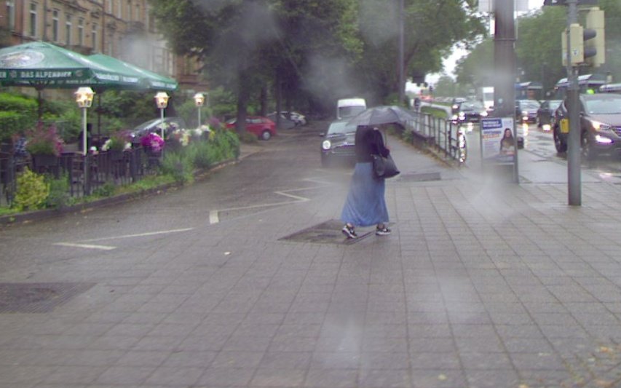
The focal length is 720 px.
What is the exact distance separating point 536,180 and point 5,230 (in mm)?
9495

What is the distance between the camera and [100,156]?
15.7 metres

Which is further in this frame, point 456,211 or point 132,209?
point 132,209

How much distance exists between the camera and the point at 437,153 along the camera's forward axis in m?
21.8

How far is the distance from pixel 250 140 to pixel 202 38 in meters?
5.58

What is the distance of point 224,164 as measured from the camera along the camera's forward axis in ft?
78.2

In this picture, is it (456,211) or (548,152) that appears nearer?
(456,211)

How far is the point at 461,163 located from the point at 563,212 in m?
7.52

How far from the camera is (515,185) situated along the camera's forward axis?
1343 centimetres

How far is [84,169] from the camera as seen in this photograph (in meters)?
14.3

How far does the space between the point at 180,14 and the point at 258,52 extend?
264 inches

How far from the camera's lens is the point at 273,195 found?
47.3 feet

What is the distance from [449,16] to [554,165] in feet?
167

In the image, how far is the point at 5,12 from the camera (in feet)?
125

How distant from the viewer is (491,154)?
14176 millimetres

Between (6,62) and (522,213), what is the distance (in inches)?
472

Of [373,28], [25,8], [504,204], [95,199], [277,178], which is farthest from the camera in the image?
[373,28]

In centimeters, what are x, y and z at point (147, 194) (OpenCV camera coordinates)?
(-355, 0, 1592)

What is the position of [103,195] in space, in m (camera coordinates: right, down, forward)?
(-4.16, 0.00, 14.71)

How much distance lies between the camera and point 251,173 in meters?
20.1

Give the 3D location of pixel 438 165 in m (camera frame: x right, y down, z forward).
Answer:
(3.22, -0.70, 18.15)

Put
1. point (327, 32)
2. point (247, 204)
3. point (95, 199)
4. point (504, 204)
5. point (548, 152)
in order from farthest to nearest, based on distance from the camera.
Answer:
point (327, 32)
point (548, 152)
point (95, 199)
point (247, 204)
point (504, 204)
